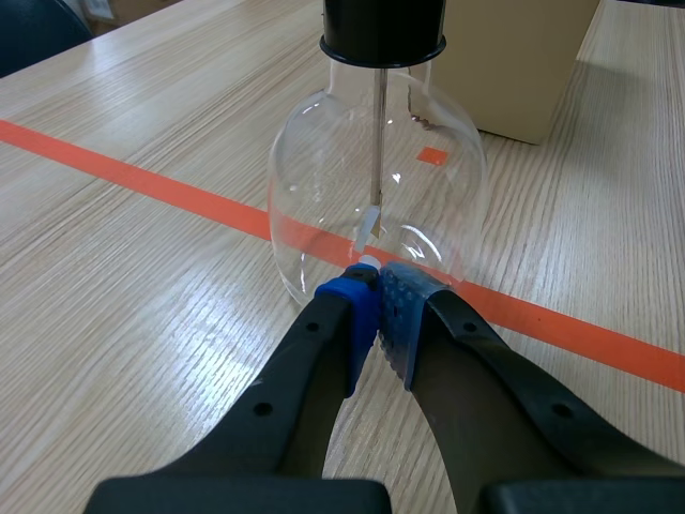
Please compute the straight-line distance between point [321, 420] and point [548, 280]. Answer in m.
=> 0.166
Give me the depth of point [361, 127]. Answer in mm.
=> 137
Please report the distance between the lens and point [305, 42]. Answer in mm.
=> 425
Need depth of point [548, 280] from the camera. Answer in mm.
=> 217
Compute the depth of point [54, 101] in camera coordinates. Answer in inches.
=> 13.5
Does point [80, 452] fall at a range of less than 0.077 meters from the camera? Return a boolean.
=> false
